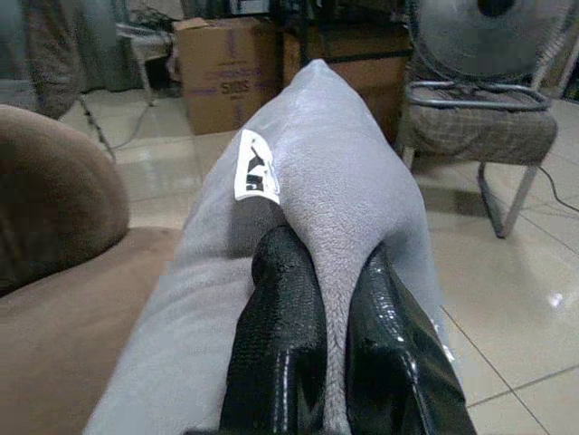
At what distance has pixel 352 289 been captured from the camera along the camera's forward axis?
6.8cm

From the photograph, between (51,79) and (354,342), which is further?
(51,79)

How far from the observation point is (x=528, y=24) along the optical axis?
1000mm

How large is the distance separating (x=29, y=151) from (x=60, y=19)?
2.629 feet

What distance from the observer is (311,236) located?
0.076 metres

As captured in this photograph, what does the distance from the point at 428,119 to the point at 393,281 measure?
1.101 meters

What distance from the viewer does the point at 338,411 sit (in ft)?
0.207

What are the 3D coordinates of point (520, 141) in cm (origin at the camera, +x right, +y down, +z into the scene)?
(63.6, -21.2, 102.3)

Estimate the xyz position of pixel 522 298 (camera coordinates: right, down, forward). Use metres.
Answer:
(0.641, 0.223, 1.023)

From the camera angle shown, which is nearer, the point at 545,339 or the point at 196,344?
the point at 196,344

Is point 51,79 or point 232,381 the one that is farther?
point 51,79

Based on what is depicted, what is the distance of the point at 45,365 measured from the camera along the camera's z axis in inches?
17.49

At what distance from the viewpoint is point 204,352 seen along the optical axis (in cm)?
8.5

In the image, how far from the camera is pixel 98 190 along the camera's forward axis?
2.023ft

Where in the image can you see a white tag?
(256, 167)

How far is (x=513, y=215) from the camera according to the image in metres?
1.171

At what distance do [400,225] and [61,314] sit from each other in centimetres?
56.4

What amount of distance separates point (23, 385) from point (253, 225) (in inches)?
18.79
